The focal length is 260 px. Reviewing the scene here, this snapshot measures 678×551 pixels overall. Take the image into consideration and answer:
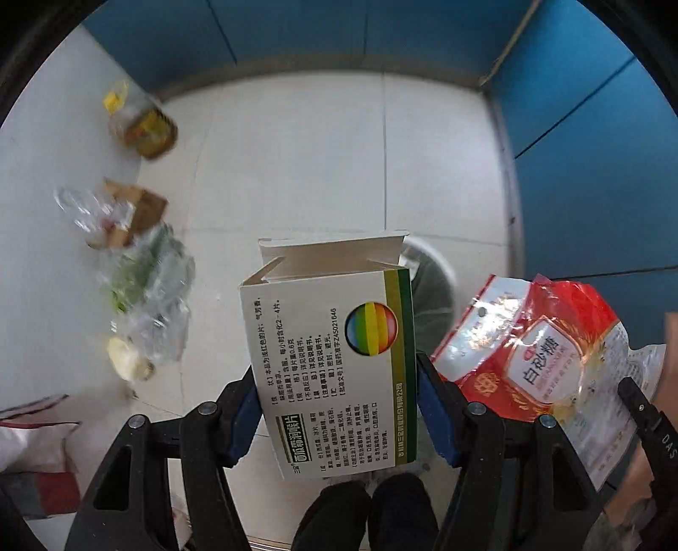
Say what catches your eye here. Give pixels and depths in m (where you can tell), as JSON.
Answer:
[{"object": "round bin", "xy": [437, 293]}, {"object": "brown carton", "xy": [142, 212], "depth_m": 0.584}, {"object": "yellow cap", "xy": [112, 102]}, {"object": "white medicine box", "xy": [331, 352], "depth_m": 0.091}]

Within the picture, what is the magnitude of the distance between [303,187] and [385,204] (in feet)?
0.724

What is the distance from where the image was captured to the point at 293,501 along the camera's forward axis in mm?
631

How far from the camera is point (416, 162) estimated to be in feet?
2.143

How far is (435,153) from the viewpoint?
25.73 inches

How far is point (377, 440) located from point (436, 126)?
0.839m

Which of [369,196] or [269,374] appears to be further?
[369,196]

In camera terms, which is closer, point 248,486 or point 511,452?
point 511,452

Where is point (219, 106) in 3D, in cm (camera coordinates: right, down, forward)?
(-41.2, -61.1, 64.9)

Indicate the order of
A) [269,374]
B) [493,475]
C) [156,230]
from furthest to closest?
[156,230], [269,374], [493,475]

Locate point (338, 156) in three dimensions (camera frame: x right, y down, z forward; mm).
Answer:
(-8, -361, 651)

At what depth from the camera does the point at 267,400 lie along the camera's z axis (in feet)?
0.293

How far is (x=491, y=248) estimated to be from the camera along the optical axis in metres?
0.649

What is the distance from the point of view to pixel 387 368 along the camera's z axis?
0.310ft

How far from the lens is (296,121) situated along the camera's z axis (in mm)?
651

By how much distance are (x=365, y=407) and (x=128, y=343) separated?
0.801 m

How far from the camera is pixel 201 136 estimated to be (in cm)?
64.8

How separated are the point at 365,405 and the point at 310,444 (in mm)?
28
